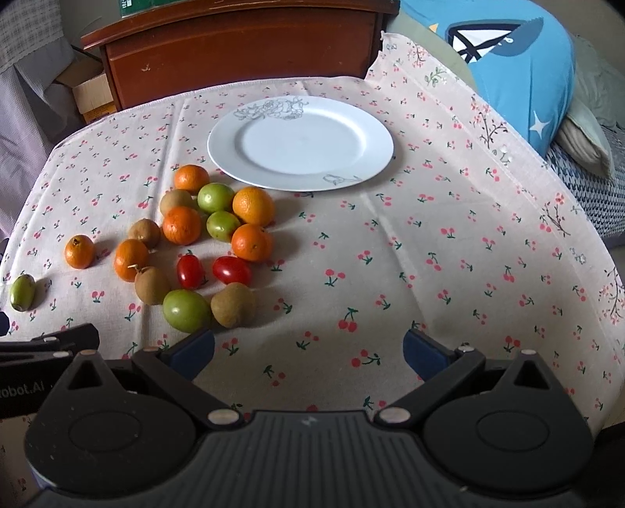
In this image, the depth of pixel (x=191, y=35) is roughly thirty centimetres.
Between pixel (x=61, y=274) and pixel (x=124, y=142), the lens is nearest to pixel (x=61, y=274).
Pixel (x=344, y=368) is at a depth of seventeen centimetres.
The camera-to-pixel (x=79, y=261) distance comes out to nineteen centimetres.
